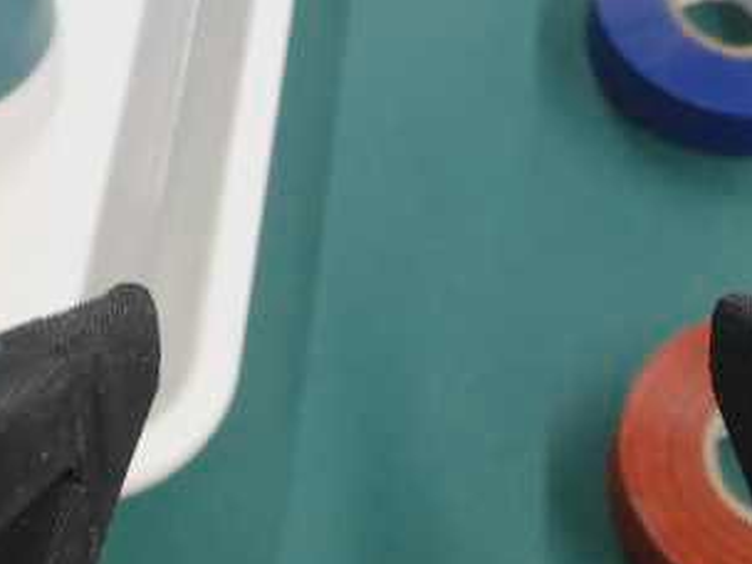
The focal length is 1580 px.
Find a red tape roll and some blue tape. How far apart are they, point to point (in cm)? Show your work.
Red tape roll: at (696, 547), depth ≈ 33.0 cm
Blue tape: at (733, 102), depth ≈ 39.3 cm
Offset across the image ≈ 10.2 cm
Depth offset = 39.3 - 33.0 = 6.3 cm
Straight-line distance = √(offset across the image² + depth offset²) = √(10.2² + 6.3²) = 12.0 cm
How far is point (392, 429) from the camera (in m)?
0.356
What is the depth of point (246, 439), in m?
0.351
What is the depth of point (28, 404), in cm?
12.3
